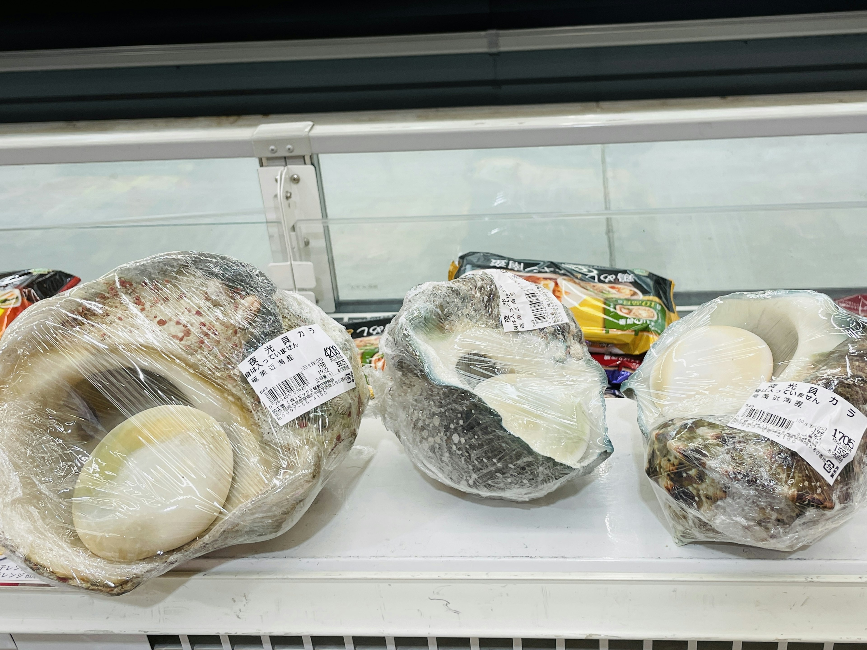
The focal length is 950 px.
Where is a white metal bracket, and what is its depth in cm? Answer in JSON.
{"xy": [287, 236], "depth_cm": 81.6}
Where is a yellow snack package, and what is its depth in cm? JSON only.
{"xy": [594, 297], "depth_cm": 79.3}
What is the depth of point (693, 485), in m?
0.50
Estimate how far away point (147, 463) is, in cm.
51.0
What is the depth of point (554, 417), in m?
0.54
